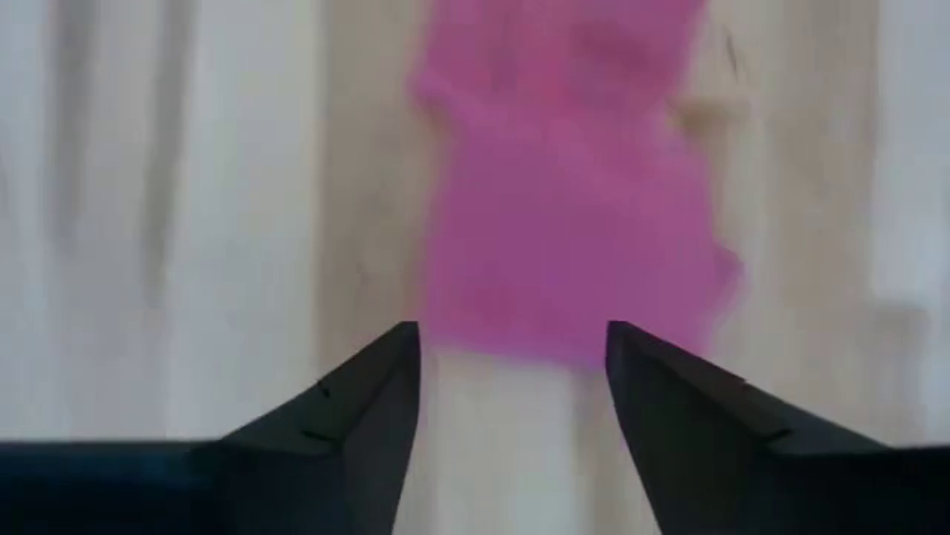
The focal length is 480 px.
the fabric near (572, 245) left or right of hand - Right
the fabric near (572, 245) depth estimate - 17 centimetres
